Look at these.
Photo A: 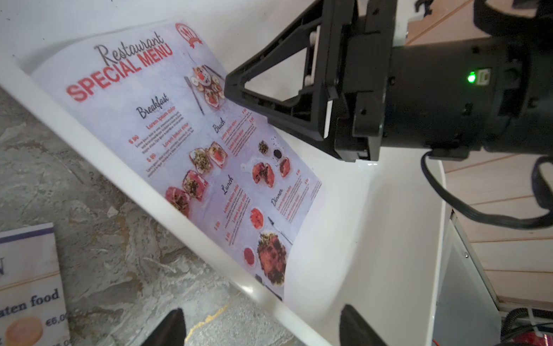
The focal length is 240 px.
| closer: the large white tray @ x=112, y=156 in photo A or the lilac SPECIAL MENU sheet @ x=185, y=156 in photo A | The large white tray. |
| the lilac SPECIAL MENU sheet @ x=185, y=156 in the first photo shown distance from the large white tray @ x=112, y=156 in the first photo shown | 0.085 m. |
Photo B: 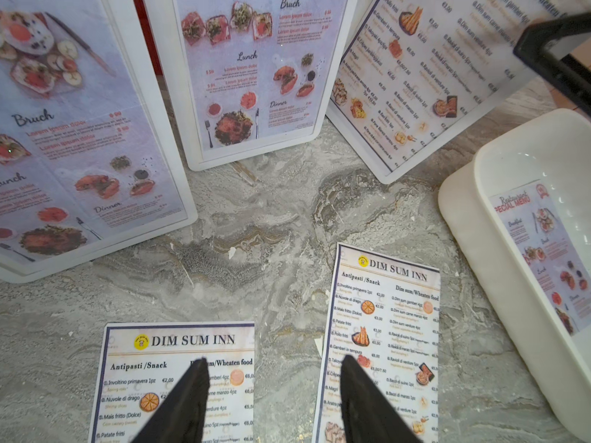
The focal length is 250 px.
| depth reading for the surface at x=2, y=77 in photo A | 0.073 m. |
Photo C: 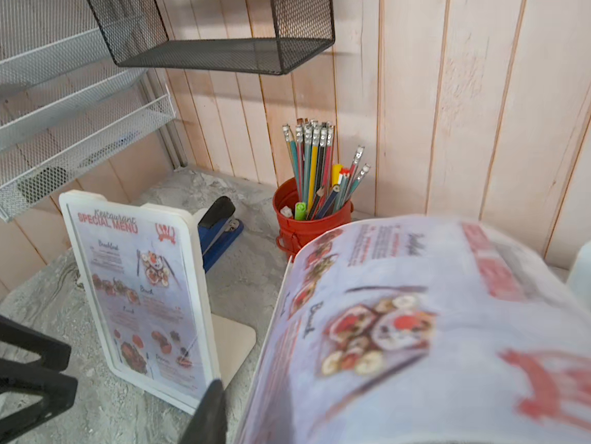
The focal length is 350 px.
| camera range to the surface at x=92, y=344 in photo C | 0.465 m. |
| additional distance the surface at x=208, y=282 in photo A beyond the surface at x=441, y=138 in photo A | 0.027 m. |
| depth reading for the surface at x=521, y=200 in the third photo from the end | 0.387 m. |
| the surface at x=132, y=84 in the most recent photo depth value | 0.582 m. |
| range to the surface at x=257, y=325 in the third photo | 0.445 m. |
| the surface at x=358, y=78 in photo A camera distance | 0.124 m. |
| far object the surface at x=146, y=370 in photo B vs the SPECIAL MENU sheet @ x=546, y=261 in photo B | The SPECIAL MENU sheet @ x=546, y=261 in photo B. |
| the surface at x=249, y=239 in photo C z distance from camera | 0.563 m. |
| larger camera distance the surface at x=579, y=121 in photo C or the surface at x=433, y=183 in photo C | The surface at x=433, y=183 in photo C. |
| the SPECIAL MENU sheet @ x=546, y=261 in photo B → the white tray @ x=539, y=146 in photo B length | 0.156 m. |
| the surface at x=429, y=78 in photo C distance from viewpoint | 0.423 m. |
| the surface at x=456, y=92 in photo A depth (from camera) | 0.128 m. |
